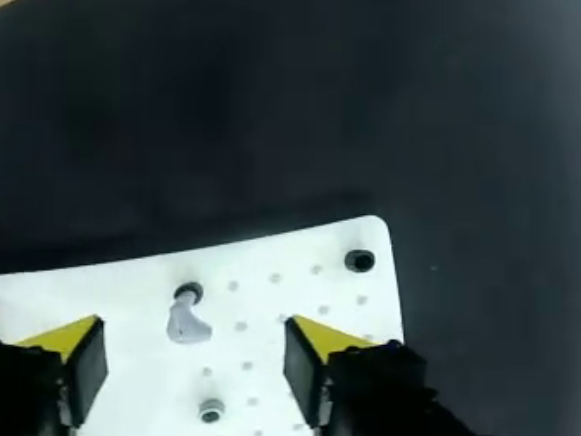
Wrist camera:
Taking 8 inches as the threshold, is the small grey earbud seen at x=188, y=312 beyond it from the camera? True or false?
false
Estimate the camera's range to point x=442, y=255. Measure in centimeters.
18.6 centimeters
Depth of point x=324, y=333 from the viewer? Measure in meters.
0.104 meters
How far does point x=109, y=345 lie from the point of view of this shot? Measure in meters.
0.153 meters
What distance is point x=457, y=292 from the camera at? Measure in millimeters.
186 millimeters
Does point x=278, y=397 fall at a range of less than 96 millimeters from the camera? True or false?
false
